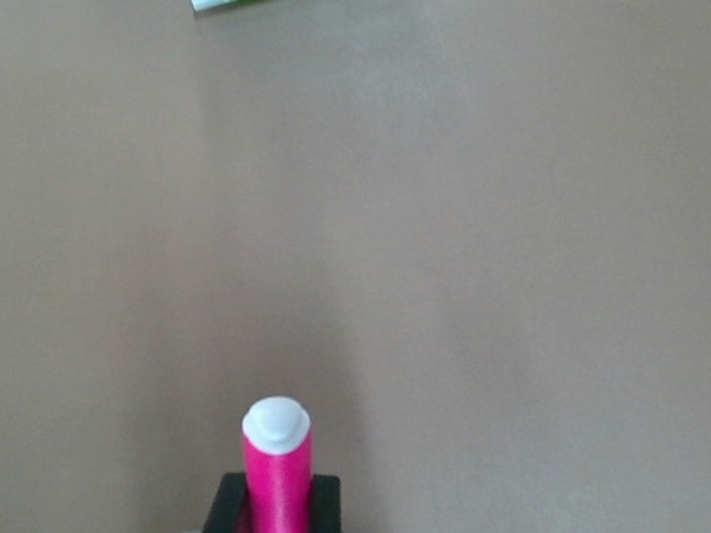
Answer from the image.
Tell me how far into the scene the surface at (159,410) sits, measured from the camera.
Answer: It's 14.9 in away.
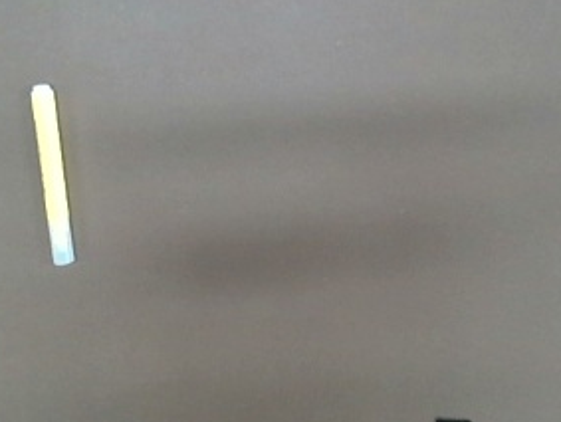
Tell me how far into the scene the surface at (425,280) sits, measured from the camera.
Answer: It's 23.3 in away.
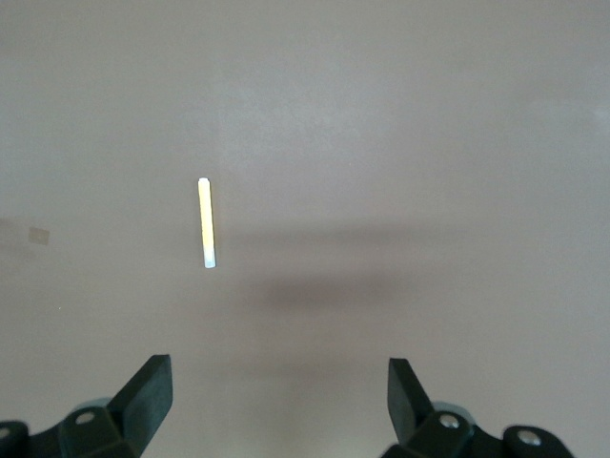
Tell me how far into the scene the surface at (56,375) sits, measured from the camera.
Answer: It's 23.3 in away.
